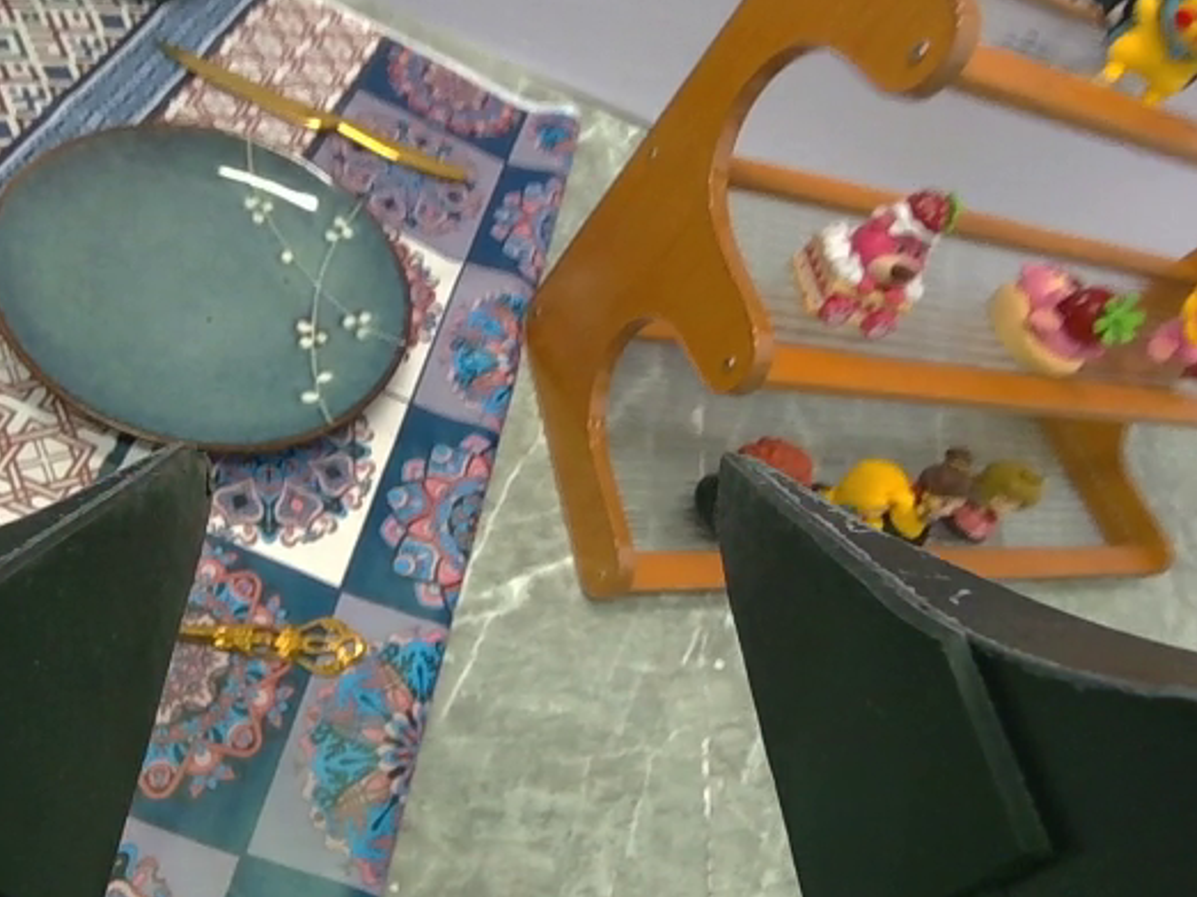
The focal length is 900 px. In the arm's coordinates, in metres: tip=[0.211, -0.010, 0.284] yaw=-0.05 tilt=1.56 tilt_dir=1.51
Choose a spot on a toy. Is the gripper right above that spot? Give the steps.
Toy: pixel (858, 271)
Going straight down, the gripper lands at: (189, 808)
Offset right in the image: about 0.222 m
Offset up in the image: about 0.210 m
Image right, in the arm's axes = (cos(yaw), sin(yaw)) = (cos(-0.05), sin(-0.05)) = (0.999, -0.050)
Image up, in the arm's axes = (-sin(yaw), cos(yaw)) = (0.050, 0.999)
Move = offset right * image right + offset up * image up = 0.222 * (0.999, -0.050) + 0.210 * (0.050, 0.999) = (0.232, 0.199) m
New position = tip + move = (0.211, -0.010) + (0.232, 0.199) = (0.443, 0.189) m
Length of the move = sqrt(0.232^2 + 0.199^2) = 0.306 m
Lined up (within 0.02 m)? 0.306 >= 0.02, so no
